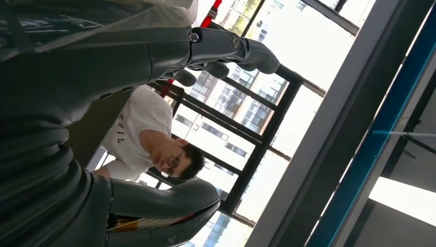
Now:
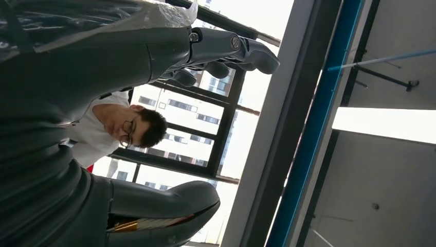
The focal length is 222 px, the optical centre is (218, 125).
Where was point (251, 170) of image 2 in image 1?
[269, 216]
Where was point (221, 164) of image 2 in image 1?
[241, 200]
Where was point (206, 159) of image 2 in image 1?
[226, 191]
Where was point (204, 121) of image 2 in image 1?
[232, 151]
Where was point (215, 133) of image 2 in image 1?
[241, 169]
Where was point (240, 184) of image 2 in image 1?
[255, 228]
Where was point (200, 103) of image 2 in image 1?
[232, 134]
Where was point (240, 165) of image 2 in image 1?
[259, 208]
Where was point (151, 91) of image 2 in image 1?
[188, 113]
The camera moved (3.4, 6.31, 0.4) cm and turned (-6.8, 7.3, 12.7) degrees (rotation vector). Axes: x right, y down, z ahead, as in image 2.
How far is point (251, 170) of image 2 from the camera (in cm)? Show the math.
Same point in image 1: (269, 216)
Lens distortion: small
Corrected for the turn = (269, 216) rotated by (6.8, -7.3, -12.7) degrees = (253, 175)
Shift in y = 175 - 170 = 5 px, too small to triangulate
Estimated depth: about 225.9 cm
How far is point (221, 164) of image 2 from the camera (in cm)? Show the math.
Same point in image 1: (241, 200)
Lens distortion: small
Corrected for the turn = (241, 200) rotated by (6.8, -7.3, -12.7) degrees = (225, 168)
Shift in x = 225 - 221 = 4 px, too small to triangulate
Estimated depth: about 238.7 cm
